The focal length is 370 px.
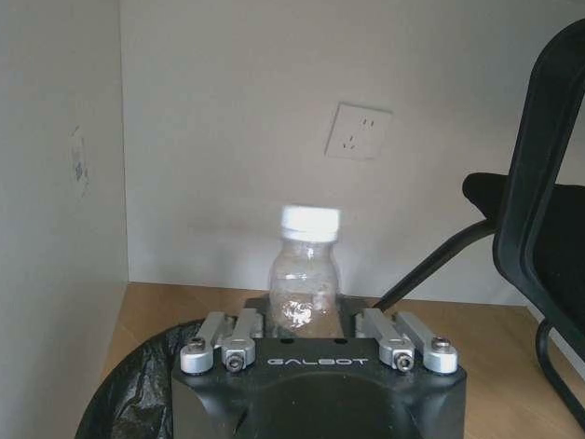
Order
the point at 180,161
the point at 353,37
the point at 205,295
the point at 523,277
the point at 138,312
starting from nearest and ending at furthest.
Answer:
the point at 523,277 < the point at 353,37 < the point at 180,161 < the point at 138,312 < the point at 205,295

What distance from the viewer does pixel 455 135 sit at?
0.588 metres

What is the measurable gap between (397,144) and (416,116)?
1.93 inches

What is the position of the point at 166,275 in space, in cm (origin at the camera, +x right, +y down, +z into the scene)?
(-22.9, 10.2, 65.5)

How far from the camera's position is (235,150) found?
54.2cm

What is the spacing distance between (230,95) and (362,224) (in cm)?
31.6

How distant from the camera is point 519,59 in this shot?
540mm

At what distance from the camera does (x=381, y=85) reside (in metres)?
0.528

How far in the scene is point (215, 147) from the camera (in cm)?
53.4

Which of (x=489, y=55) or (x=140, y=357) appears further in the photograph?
(x=489, y=55)

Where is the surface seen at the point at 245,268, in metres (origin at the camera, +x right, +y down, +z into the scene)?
(-0.087, 0.091, 0.669)

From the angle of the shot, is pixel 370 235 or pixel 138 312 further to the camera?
pixel 370 235

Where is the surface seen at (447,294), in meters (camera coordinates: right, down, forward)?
(0.340, 0.164, 0.799)

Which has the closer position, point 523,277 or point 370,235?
point 523,277

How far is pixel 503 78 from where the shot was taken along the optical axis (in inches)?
21.65

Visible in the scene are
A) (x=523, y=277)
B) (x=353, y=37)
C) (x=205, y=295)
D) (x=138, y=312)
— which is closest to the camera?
(x=523, y=277)

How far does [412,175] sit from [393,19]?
0.244 meters

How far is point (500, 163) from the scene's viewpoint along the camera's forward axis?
0.641 meters

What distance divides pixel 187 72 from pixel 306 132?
0.185m

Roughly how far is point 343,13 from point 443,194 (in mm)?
347

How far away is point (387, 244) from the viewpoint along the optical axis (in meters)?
0.684

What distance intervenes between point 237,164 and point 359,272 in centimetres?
32.5

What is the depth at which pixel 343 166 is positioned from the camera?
0.586 metres
